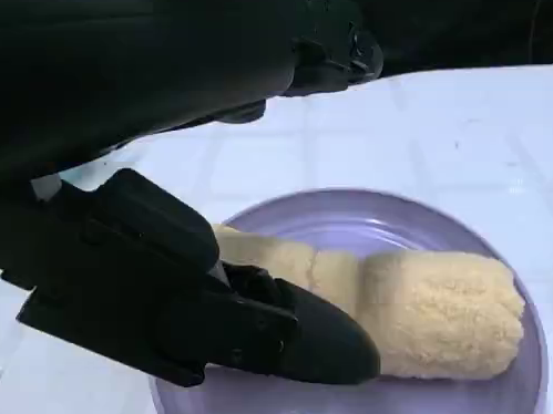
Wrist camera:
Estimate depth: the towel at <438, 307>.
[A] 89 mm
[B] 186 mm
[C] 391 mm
B
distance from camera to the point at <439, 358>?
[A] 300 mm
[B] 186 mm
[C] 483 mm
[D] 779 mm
B
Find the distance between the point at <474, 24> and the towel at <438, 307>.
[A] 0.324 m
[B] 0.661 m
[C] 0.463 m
B
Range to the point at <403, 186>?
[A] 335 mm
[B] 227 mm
A
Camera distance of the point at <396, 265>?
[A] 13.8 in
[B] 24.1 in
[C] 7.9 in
C
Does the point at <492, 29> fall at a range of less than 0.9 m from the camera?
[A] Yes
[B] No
A
